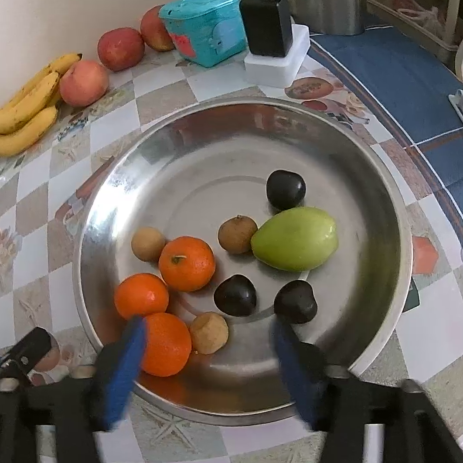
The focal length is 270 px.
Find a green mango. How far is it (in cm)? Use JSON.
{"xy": [296, 240], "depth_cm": 14.7}
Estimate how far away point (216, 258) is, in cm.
19.3
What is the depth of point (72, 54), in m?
0.29
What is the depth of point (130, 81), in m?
0.31
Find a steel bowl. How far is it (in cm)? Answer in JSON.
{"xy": [199, 169], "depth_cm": 22.2}
